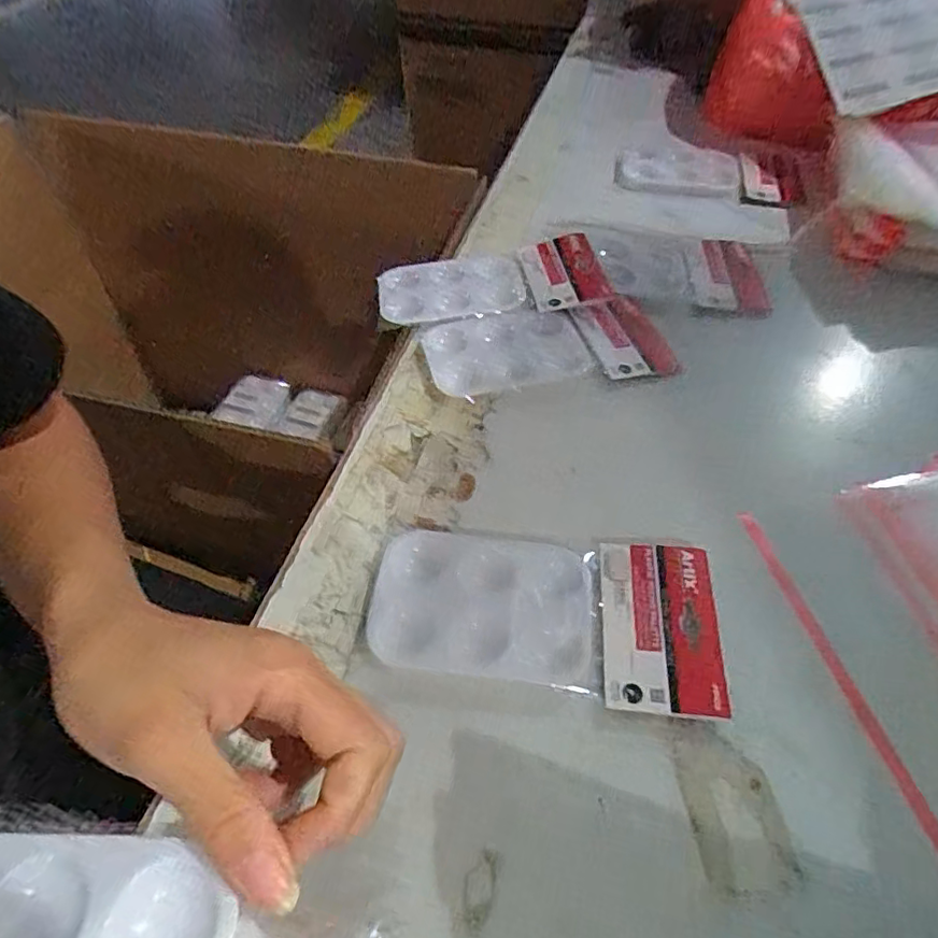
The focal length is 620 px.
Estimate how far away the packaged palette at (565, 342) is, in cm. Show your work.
Edge pixels: (425, 363), (662, 335)
Actual span ≈ 19.2 cm
Span in pixels = √((662 − 425)² + (363 − 335)²) = 239 px
Depth = focal length × actual span / span in pixels = 620 × 19.2 / 239 = 49.8 cm
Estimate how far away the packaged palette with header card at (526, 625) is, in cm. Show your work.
Edge pixels: (367, 607), (720, 637)
Actual span ≈ 20.3 cm
Span in pixels = √((720 − 367)² + (637 − 607)²) = 354 px
Depth = focal length × actual span / span in pixels = 620 × 20.3 / 354 = 35.6 cm
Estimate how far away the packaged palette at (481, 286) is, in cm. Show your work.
Edge pixels: (378, 307), (601, 264)
Actual span ≈ 19.8 cm
Span in pixels = √((601 − 378)² + (307 − 264)²) = 227 px
Depth = focal length × actual span / span in pixels = 620 × 19.8 / 227 = 54.1 cm
